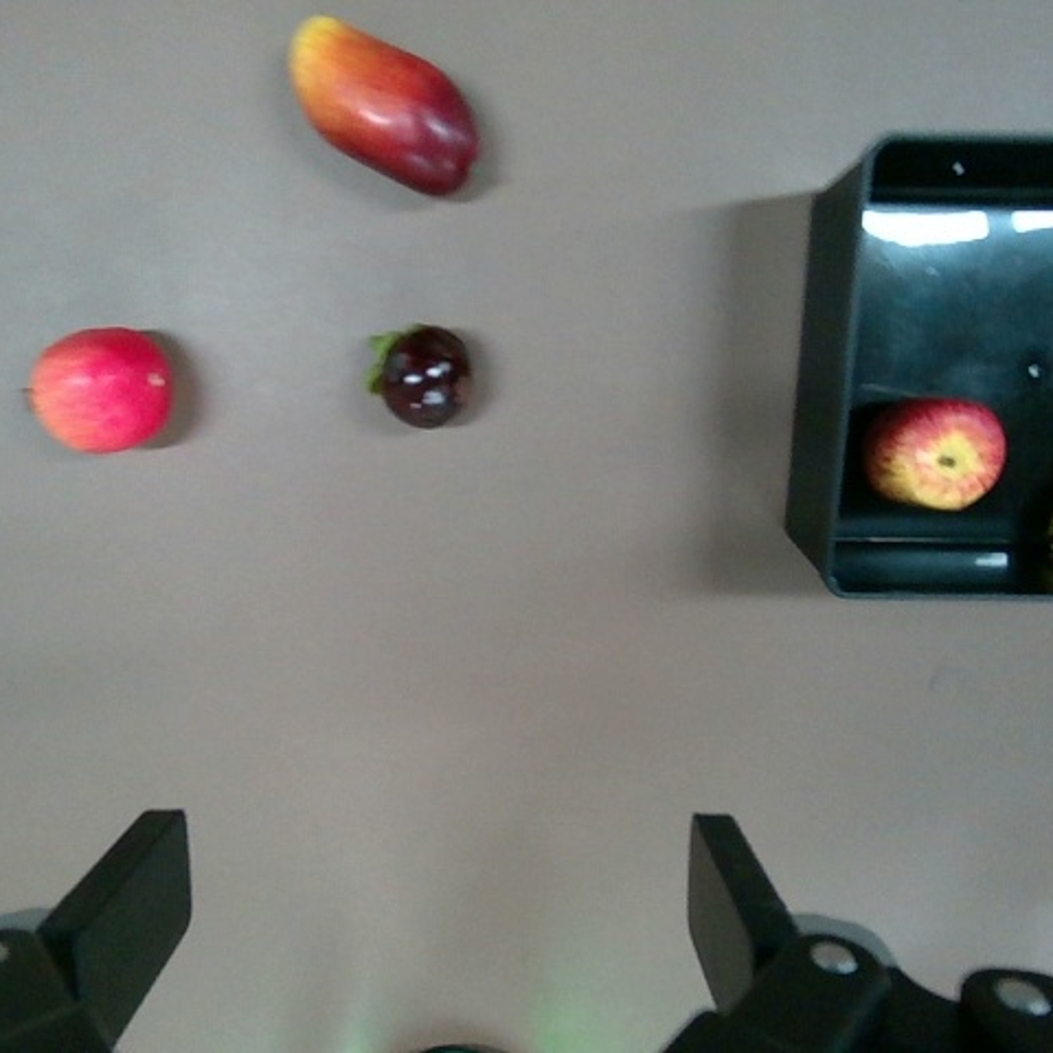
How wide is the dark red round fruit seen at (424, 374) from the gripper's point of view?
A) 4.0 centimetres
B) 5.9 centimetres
B
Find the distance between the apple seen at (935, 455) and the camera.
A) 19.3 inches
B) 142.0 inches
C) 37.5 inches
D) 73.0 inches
A
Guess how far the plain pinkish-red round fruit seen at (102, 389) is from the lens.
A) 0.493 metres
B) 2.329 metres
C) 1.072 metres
A
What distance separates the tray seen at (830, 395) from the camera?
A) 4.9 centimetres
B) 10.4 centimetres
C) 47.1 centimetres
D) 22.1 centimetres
C
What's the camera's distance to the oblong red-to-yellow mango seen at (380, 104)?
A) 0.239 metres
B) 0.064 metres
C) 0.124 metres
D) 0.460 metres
D
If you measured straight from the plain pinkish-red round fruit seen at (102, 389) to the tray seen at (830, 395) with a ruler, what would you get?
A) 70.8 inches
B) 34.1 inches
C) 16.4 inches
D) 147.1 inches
C
